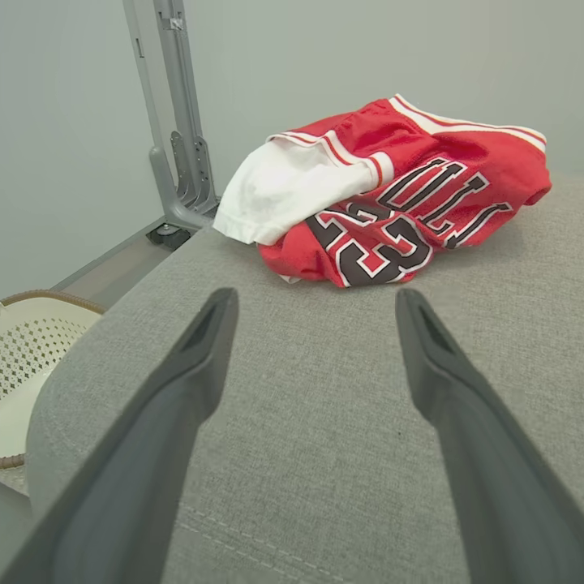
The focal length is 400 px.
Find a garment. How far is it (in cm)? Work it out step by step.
Position in the image: (385, 185)
Edges: (242, 240), (544, 139)
Apparent span = √((544 - 242)² + (240 - 139)²) = 318 px
True span ≈ 23.7 cm
Distance from the camera = focal length · true span / apparent span = 400 · 23.7 / 318 = 29.8 cm
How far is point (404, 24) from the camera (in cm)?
69.2
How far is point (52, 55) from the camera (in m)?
0.65
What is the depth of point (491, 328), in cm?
24.7
